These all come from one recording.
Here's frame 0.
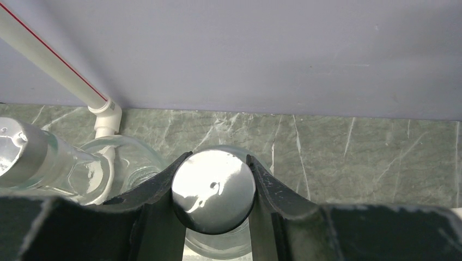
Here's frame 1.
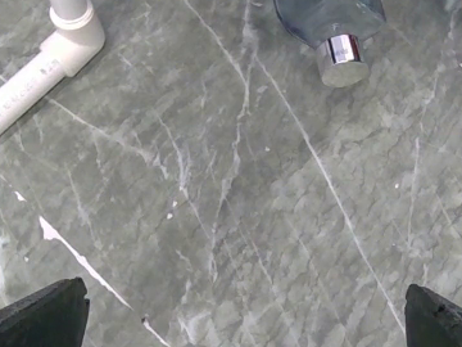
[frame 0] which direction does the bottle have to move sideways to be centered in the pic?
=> right
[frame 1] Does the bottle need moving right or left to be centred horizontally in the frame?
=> left
